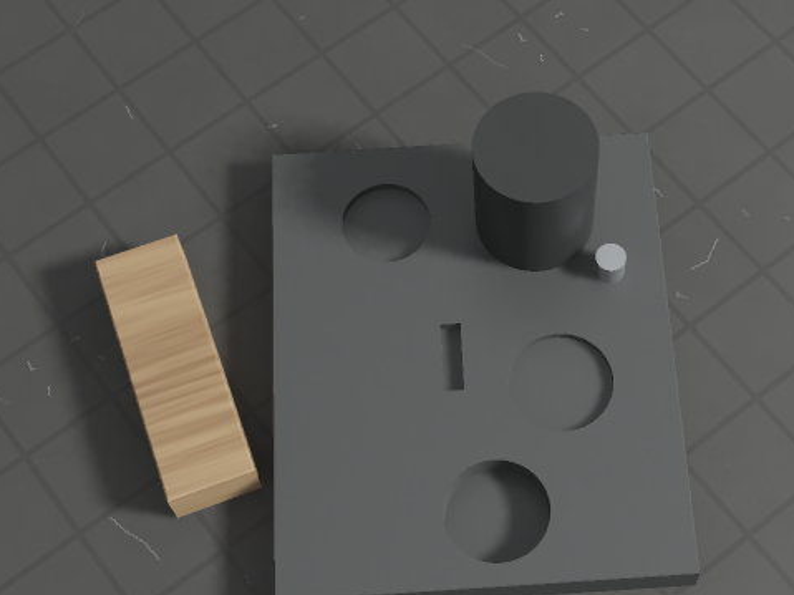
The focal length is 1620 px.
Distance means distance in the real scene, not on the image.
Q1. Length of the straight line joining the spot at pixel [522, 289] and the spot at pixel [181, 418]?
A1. 15.4 cm.

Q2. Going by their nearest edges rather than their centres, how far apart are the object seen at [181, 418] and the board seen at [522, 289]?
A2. 0.7 cm.

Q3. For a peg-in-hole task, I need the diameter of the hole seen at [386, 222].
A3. 3.9 cm.

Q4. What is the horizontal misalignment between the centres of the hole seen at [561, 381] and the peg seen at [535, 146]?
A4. 7.8 cm.

